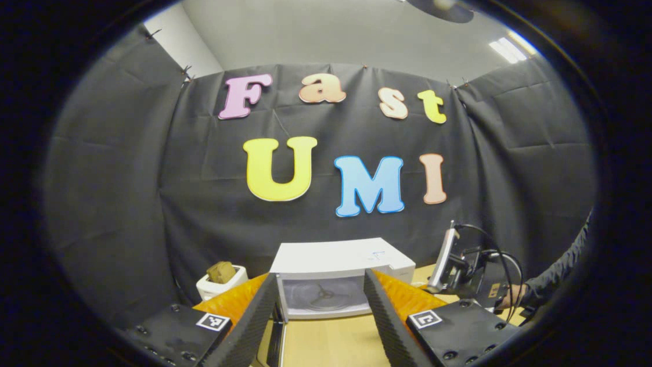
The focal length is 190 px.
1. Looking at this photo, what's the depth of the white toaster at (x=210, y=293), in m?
0.397 meters
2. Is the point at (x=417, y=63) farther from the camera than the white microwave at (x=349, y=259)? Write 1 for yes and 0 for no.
1
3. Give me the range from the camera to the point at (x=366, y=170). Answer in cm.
90.0 centimeters
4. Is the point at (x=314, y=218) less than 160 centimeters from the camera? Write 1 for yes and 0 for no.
1
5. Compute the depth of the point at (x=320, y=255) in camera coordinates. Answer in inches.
22.7 inches
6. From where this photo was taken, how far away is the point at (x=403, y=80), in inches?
42.0 inches
